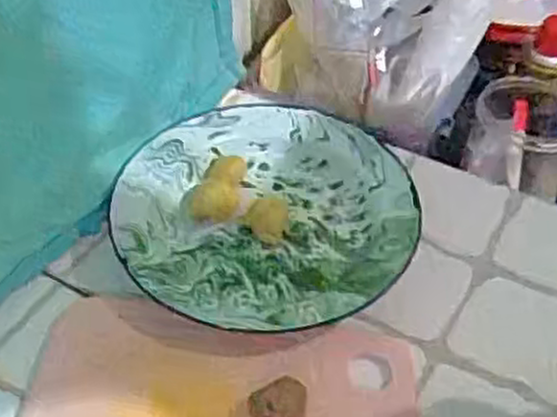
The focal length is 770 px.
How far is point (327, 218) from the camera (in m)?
0.54
